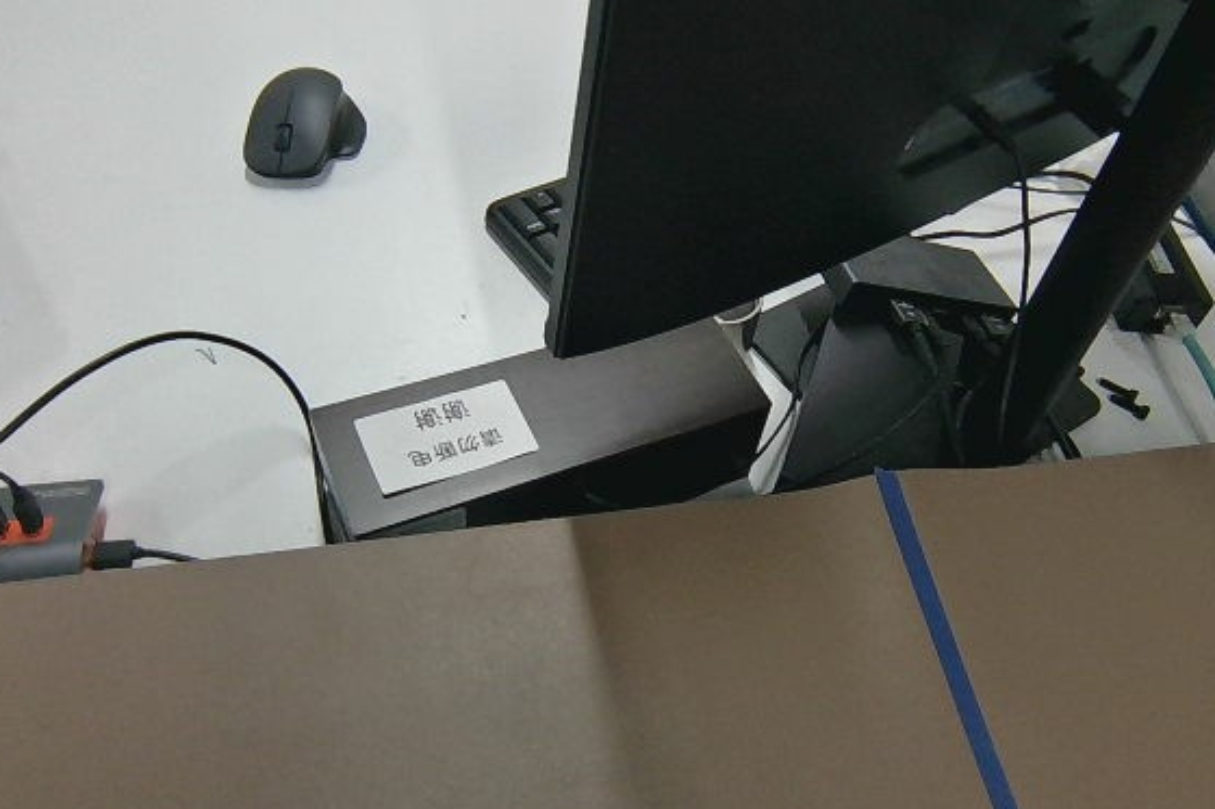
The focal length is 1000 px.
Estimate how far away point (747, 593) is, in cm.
42.9
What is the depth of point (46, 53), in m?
0.743
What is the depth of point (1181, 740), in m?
0.415
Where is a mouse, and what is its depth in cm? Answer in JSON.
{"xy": [307, 122], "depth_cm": 68.8}
